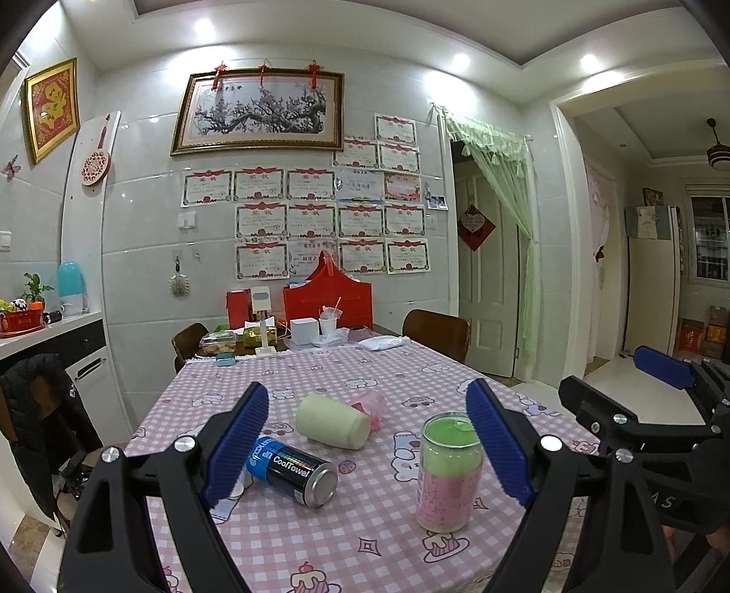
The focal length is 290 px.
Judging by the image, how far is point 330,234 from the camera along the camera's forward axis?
149.7cm

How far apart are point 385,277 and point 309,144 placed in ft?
2.82

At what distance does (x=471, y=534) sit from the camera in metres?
0.22

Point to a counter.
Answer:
(44, 331)

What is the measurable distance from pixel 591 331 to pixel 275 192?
2607 mm

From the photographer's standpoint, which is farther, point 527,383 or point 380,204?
point 527,383

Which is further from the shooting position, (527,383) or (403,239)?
(527,383)

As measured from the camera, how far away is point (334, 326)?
113.4 centimetres

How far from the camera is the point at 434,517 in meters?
0.23

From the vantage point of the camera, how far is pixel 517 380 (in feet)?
7.31

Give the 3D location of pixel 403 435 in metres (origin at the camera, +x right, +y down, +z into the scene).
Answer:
(0.066, 0.238, 0.452)

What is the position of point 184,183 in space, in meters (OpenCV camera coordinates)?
(-0.935, -0.593, 1.208)

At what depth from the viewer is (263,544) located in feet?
0.70

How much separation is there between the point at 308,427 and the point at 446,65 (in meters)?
2.35

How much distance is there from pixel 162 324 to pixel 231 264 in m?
0.49

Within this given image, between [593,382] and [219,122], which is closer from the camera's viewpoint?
[219,122]

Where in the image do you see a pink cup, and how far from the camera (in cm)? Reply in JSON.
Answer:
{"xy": [371, 406], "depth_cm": 46.4}

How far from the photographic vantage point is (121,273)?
112.3cm

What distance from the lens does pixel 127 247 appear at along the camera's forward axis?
1.12 m

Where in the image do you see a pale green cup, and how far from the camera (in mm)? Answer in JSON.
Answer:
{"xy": [333, 420], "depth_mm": 407}

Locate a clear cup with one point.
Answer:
(450, 472)
